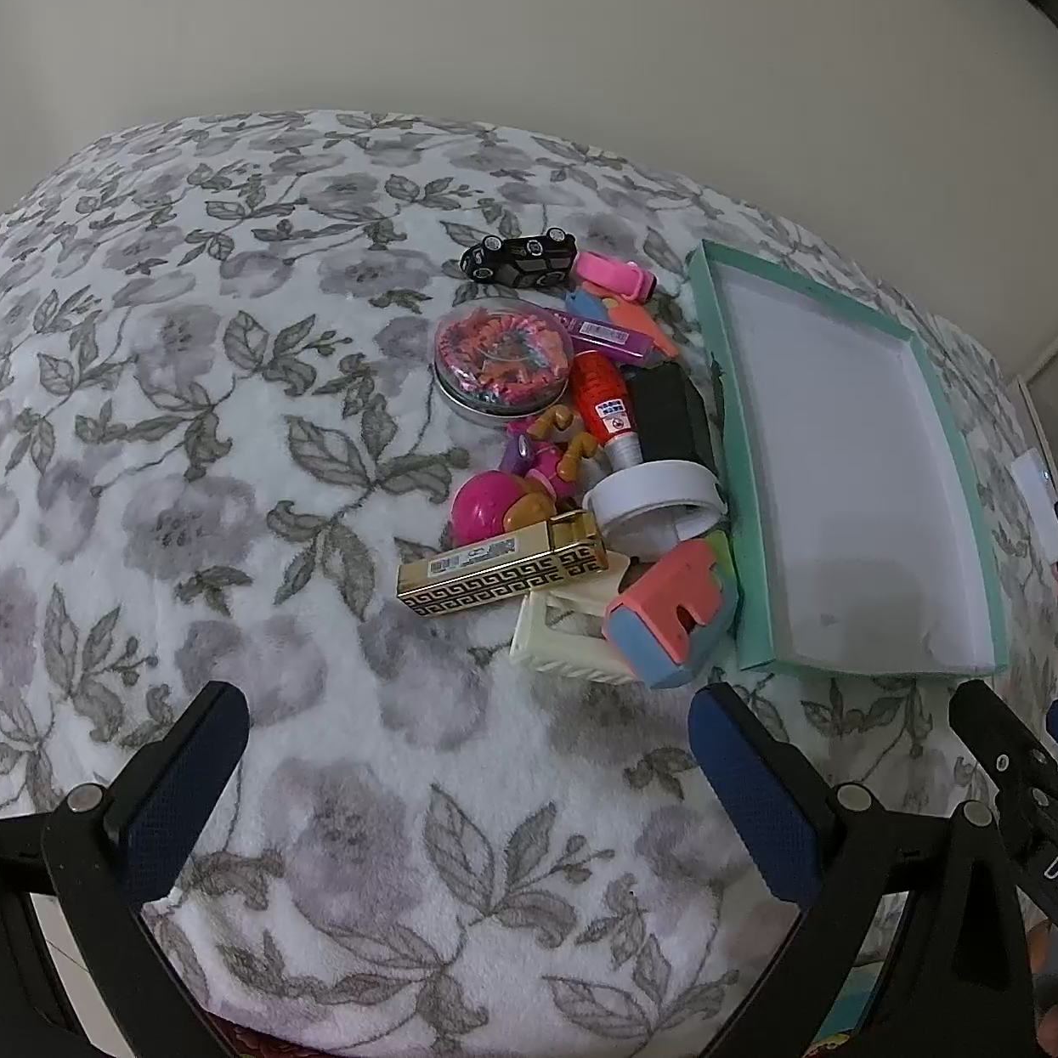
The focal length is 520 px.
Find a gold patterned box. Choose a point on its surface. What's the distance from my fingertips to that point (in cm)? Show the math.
Where the fingertips would meet: at (463, 672), depth ≈ 13.1 cm
Gold patterned box: at (498, 568), depth ≈ 18.5 cm
Forward = object depth - fingertip depth = 18.5 - 13.1 = 5.4 cm
Right of the fingertips ≈ 1.2 cm
Down from the fingertips ≈ -2.3 cm
Straight-line distance = √(forward² + right² + down²) = √(5.4² + 1.2² + (-2.3)²) = 6.0 cm
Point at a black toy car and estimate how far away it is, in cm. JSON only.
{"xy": [517, 262], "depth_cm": 27.7}
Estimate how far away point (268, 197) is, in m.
0.339
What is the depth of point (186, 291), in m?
0.286
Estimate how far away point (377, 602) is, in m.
0.214
